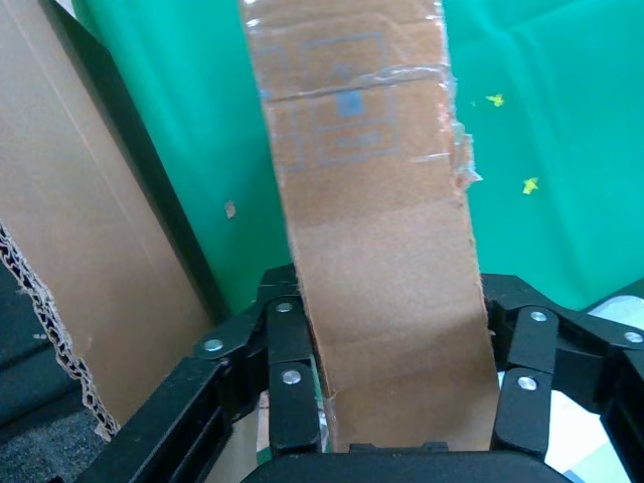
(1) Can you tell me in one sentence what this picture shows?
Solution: A black gripper is around a worn brown cardboard piece with clear tape and faint blue printing, above a bright green surface, with more cardboard on the left.
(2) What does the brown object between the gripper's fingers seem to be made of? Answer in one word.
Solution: Cardboard
(3) If I'm looking through this camera, how far away is the cardboard box at 379,251?
Solution: ~116 mm
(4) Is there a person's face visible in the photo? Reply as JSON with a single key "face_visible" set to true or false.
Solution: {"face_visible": false}
